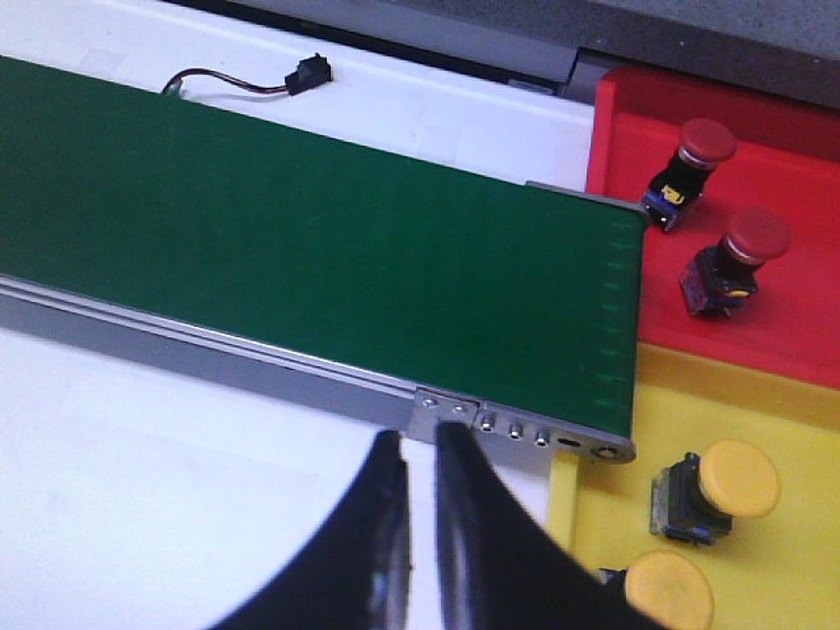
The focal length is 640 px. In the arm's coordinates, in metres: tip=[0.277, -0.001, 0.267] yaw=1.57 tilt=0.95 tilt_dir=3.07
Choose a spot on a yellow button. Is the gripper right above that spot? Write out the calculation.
Yellow button: pixel (739, 478)
Where the gripper would land: below the picture
Offset right in the picture: about 0.167 m
Offset up in the picture: about 0.062 m
Picture right, in the arm's axes = (cos(yaw), sin(yaw)) = (cos(1.57), sin(1.57)) = (0.001, 1.000)
Picture up, in the arm's axes = (-sin(yaw), cos(yaw)) = (-1.000, 0.001)
Move = offset right * picture right + offset up * picture up = 0.167 * (0.001, 1.000) + 0.062 * (-1.000, 0.001) = (-0.062, 0.167) m
Goal = tip + move = (0.277, -0.001) + (-0.062, 0.167) = (0.215, 0.166) m
Length of the move = sqrt((-0.062)^2 + 0.167^2) = 0.178 m
Lined up (within 0.02 m)? 0.178 >= 0.02, so no
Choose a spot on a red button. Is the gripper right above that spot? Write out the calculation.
Red button: pixel (704, 137)
Where the gripper would land: below the picture
Offset right in the picture: about 0.204 m
Offset up in the picture: about 0.288 m
Picture right, in the arm's axes = (cos(yaw), sin(yaw)) = (cos(1.57), sin(1.57)) = (0.001, 1.000)
Picture up, in the arm's axes = (-sin(yaw), cos(yaw)) = (-1.000, 0.001)
Move = offset right * picture right + offset up * picture up = 0.204 * (0.001, 1.000) + 0.288 * (-1.000, 0.001) = (-0.288, 0.204) m
Goal = tip + move = (0.277, -0.001) + (-0.288, 0.204) = (-0.011, 0.203) m
Length of the move = sqrt((-0.288)^2 + 0.204^2) = 0.353 m
Lined up (within 0.02 m)? 0.353 >= 0.02, so no
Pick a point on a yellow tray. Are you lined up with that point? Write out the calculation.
Yellow tray: pixel (775, 571)
Where the gripper would land: below the picture
Offset right in the picture: about 0.218 m
Offset up in the picture: about 0.036 m
Picture right, in the arm's axes = (cos(yaw), sin(yaw)) = (cos(1.57), sin(1.57)) = (0.001, 1.000)
Picture up, in the arm's axes = (-sin(yaw), cos(yaw)) = (-1.000, 0.001)
Move = offset right * picture right + offset up * picture up = 0.218 * (0.001, 1.000) + 0.036 * (-1.000, 0.001) = (-0.036, 0.218) m
Goal = tip + move = (0.277, -0.001) + (-0.036, 0.218) = (0.241, 0.217) m
Length of the move = sqrt((-0.036)^2 + 0.218^2) = 0.221 m
Lined up (within 0.02 m)? 0.221 >= 0.02, so no
